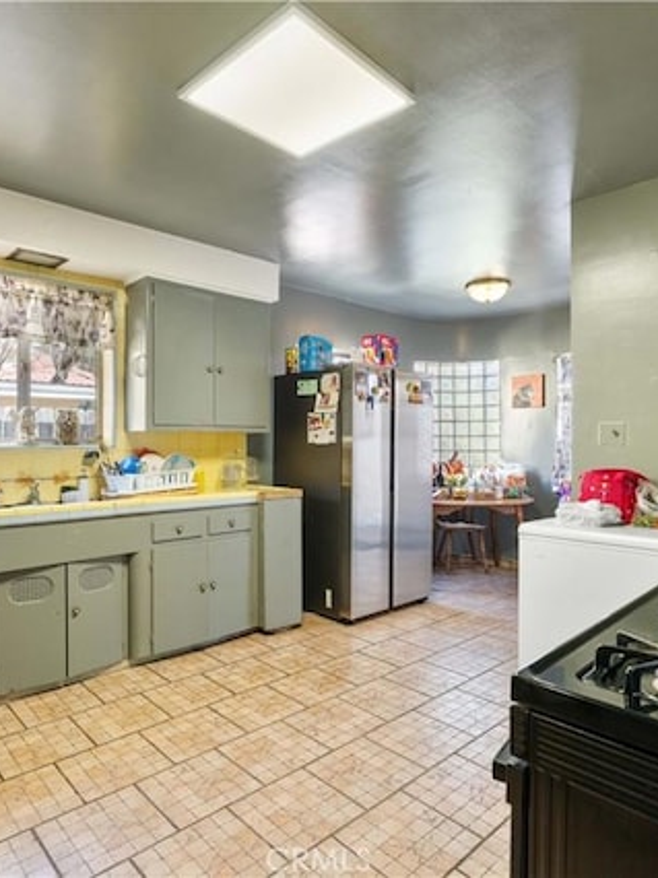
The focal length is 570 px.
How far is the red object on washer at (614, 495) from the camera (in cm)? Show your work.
Endpoints: (579, 479), (637, 500)
True size: about 28.6 cm
Apparent size = sqrt((637 - 579)^2 + (500 - 479)^2) = 62 px
Depth = focal length * true size / apparent size = 570 * 28.6 / 62 = 262.9 cm
